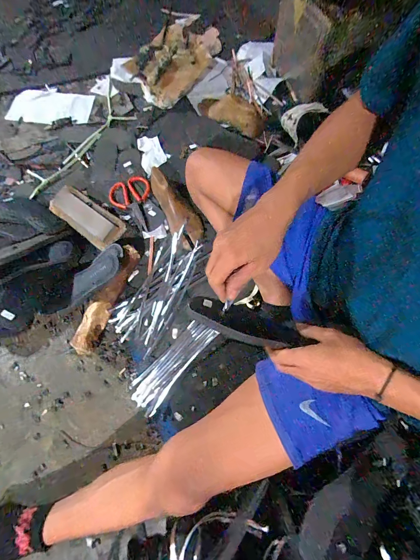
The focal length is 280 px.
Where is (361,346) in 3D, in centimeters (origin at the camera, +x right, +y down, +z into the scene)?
(18.3, 8.1, 33.7)

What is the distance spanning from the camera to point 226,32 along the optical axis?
1004 mm

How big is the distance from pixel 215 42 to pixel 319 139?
95.5cm

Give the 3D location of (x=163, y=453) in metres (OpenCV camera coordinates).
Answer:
(-0.077, 0.289, 0.462)

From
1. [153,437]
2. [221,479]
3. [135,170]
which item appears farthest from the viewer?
[135,170]

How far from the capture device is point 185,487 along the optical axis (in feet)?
1.368

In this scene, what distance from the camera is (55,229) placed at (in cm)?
70.3

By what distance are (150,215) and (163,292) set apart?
210 mm

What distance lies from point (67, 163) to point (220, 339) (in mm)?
710

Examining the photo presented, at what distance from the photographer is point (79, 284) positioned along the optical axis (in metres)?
0.652

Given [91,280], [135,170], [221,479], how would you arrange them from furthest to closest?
[135,170] → [91,280] → [221,479]

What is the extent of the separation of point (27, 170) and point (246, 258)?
0.838 metres

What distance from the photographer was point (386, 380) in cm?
30.8

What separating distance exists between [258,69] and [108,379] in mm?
1040

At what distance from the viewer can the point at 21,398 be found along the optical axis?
2.053 ft

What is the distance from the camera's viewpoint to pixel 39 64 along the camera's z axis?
105.5 cm

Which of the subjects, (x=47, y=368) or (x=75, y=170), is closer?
(x=47, y=368)

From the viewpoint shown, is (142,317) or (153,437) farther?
(142,317)

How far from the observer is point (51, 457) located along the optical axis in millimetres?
581

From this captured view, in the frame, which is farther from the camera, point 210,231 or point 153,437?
point 210,231

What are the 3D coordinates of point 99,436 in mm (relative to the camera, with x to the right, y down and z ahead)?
(-240, 338, 602)

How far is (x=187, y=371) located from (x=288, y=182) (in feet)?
1.458

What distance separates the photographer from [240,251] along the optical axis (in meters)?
0.339
